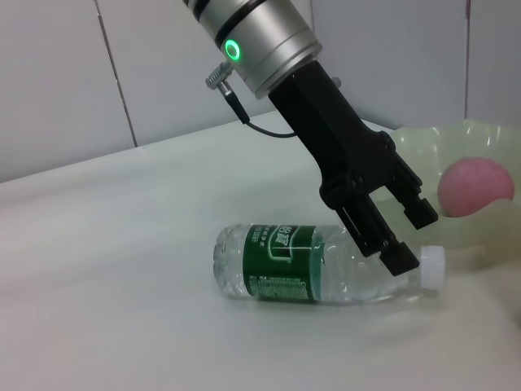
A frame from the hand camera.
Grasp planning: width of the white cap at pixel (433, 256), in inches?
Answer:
Around 0.7 inches, I'd say.
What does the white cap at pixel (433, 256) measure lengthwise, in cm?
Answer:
It comes to about 3.2 centimetres.
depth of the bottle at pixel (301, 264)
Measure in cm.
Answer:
That's 37.1 centimetres.
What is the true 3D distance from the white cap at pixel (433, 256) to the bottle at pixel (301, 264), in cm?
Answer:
Roughly 9.7 centimetres.
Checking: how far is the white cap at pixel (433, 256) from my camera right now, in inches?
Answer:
Estimated at 14.4 inches.
